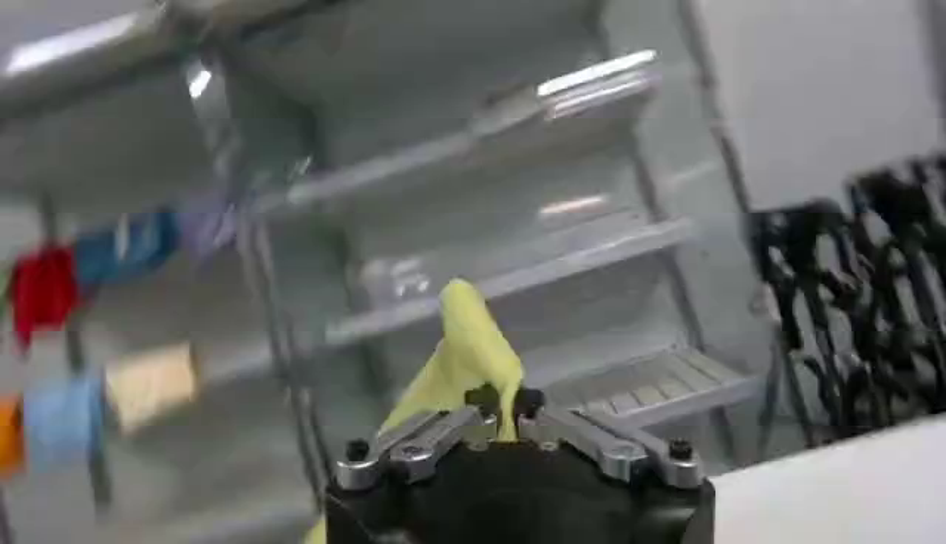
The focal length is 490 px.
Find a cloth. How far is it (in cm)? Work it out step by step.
Position in the image: (45, 291)
Endpoints: (38, 251), (48, 329)
Size in the image = sqrt((48 - 38)^2 + (329 - 251)^2) = 79 px
Physical size: about 22.4 cm
Depth = focal length * physical size / size in the image = 490 * 22.4 / 79 = 138.9 cm
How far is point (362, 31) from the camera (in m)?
1.293
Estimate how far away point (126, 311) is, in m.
1.515
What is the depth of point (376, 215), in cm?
150.4
